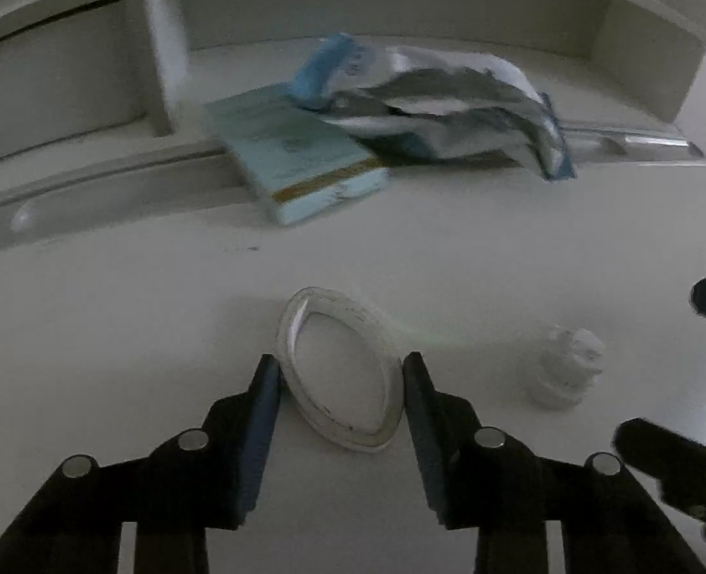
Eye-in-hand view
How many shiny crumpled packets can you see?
There is one shiny crumpled packet.
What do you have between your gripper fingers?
A white ring-shaped object is between my gripper fingers.
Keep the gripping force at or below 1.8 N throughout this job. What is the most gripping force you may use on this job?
1.8 N
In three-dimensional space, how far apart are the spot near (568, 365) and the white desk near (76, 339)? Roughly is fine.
182 mm or so.
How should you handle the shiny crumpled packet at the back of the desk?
Grip it gently, since its thin wrapping could tear or slip.
